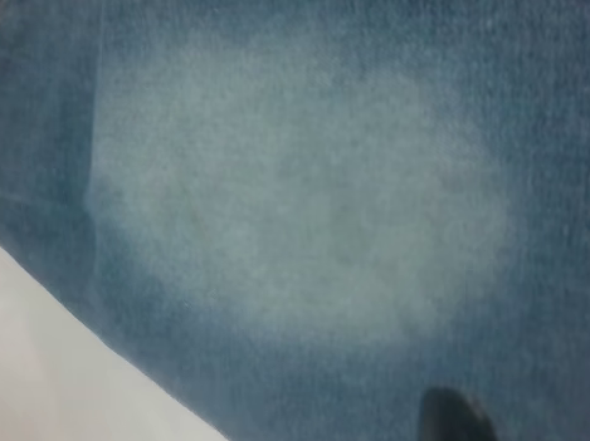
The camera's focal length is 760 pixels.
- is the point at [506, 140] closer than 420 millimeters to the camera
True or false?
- true
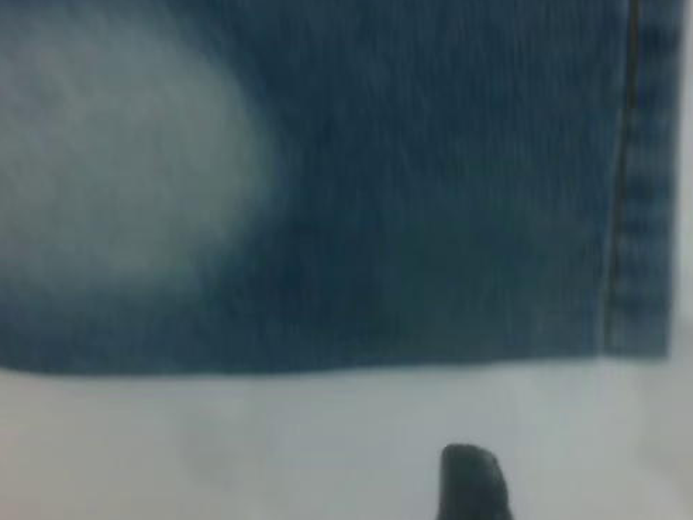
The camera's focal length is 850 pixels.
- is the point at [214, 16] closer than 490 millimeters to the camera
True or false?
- true
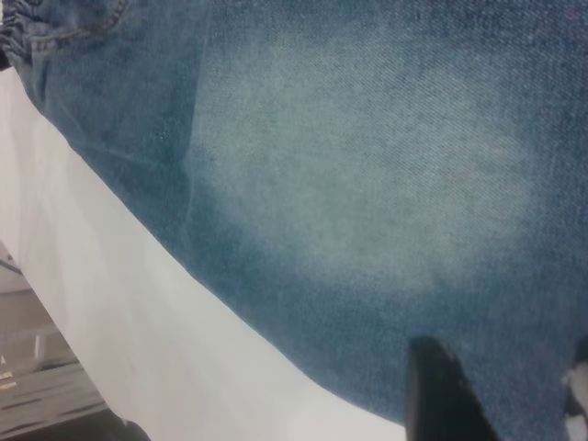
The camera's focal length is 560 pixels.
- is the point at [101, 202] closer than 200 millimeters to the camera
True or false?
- false
